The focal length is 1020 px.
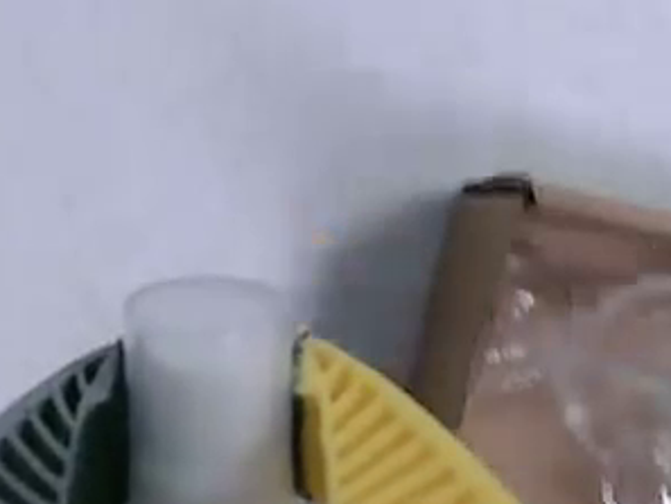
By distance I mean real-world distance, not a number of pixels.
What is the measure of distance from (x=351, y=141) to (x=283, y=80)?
24mm

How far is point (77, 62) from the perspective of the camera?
259mm

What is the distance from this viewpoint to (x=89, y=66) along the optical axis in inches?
10.21

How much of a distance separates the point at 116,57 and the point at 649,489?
0.185 meters

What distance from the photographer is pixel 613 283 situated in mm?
291

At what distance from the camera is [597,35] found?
28.4cm

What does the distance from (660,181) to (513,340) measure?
0.059 meters

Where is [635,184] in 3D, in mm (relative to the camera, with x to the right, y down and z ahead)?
(81, -19, 287)

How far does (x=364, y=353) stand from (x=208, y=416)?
0.155 metres

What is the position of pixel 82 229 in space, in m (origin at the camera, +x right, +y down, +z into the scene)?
(-0.066, -0.006, 0.260)

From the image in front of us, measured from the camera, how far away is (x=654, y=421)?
0.291 m

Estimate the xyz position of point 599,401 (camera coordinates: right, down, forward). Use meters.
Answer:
(0.072, 0.040, 0.288)

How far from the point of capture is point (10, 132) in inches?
10.07

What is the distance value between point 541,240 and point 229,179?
88mm

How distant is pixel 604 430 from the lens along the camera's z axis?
0.287m

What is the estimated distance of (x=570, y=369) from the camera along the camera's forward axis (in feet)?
0.943

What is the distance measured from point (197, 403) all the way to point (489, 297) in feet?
0.471

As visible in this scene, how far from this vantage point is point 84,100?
25.9 cm
